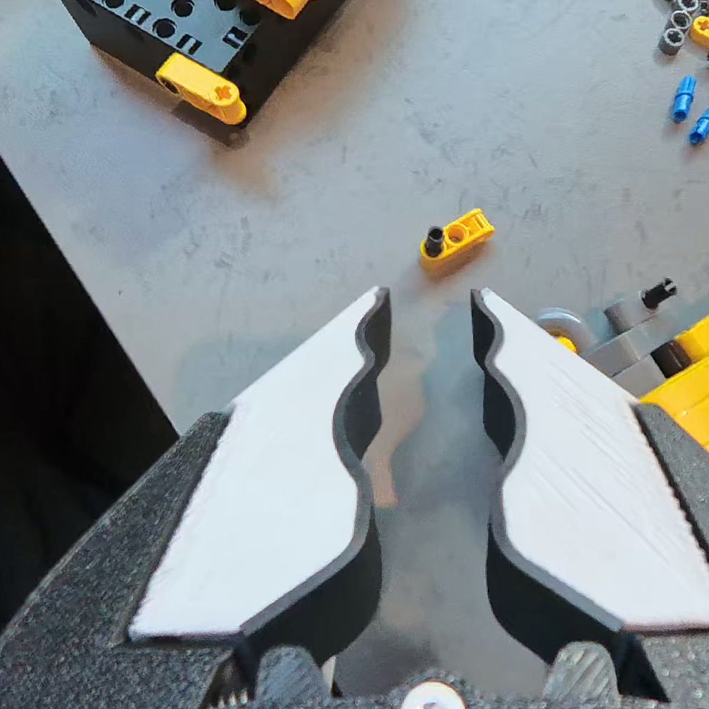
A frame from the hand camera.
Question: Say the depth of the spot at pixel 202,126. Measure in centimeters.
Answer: ~18.1 cm

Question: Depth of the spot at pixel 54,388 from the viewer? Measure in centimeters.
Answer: ~30.2 cm

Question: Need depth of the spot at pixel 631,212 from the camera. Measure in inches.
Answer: ~6.6 in

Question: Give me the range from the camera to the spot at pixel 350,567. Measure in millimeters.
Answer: ~70 mm

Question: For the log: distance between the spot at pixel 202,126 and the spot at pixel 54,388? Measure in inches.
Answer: ~7.0 in

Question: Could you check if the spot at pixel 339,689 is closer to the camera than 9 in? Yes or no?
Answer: yes

